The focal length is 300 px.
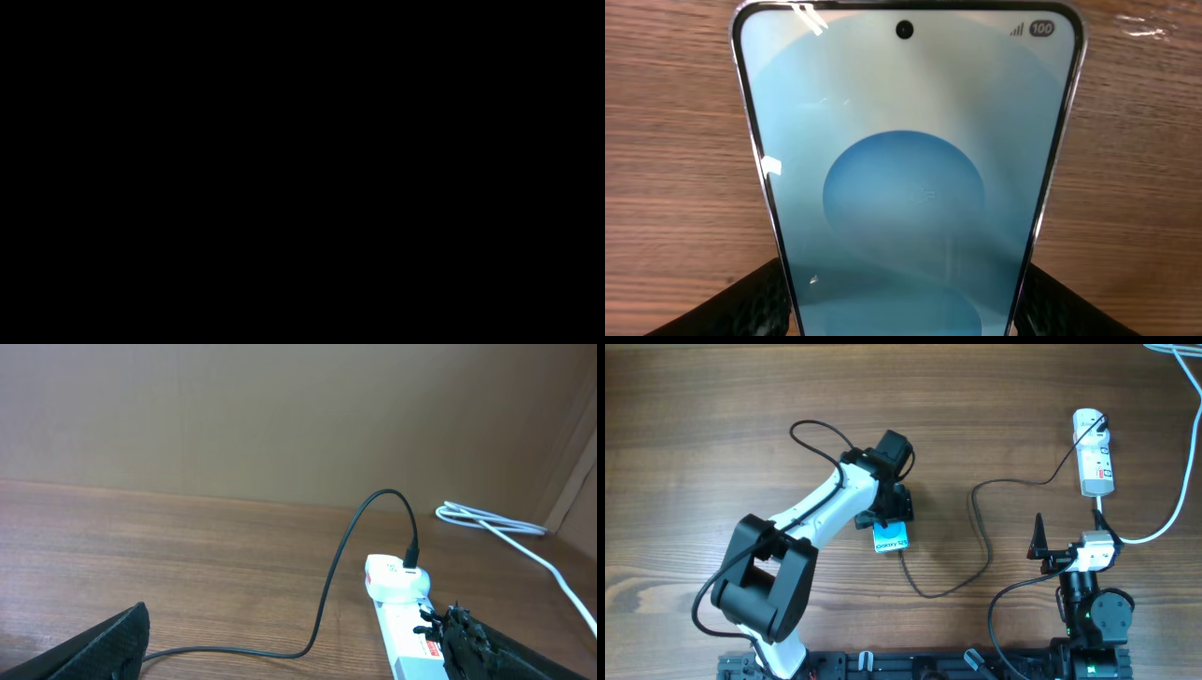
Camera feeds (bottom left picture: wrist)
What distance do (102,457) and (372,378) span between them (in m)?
0.545

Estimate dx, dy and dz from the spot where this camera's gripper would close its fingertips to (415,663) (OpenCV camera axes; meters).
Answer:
(0.110, 0.105, 0.180)

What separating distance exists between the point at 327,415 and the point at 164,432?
1.024 ft

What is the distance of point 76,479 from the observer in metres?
0.623

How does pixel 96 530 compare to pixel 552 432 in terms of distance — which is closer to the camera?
pixel 96 530

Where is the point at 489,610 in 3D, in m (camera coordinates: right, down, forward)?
(0.253, 0.129, 0.390)

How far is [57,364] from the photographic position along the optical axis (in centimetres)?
53.0

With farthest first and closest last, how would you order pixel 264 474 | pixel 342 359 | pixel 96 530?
pixel 264 474 > pixel 342 359 > pixel 96 530

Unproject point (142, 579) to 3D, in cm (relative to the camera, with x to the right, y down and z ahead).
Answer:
(-19.4, 8.6, 38.1)

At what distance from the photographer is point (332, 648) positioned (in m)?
0.312

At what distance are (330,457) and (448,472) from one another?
0.244m

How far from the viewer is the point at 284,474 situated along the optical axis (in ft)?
2.020

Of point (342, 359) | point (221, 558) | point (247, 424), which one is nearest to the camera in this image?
point (221, 558)

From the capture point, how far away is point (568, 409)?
1.825 feet

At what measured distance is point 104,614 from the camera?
325 mm

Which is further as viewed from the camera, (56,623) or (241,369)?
(241,369)

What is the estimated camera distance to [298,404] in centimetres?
55.6

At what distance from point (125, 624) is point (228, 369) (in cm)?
53.5

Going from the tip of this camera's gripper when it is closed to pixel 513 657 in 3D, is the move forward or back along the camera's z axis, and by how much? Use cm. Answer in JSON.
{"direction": "back", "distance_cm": 3.0}

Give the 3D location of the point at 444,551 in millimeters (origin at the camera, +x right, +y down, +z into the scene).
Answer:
(254, 69, 518)

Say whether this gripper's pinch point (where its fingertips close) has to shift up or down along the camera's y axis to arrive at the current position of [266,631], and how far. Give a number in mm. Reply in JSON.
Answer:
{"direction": "down", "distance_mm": 94}

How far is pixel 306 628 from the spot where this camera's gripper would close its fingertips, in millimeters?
258

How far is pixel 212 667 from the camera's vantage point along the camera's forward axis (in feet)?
0.921

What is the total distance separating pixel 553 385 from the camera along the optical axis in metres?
0.538

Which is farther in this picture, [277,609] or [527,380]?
[527,380]

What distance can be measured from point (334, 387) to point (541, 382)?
0.370m

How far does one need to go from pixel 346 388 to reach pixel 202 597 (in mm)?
424
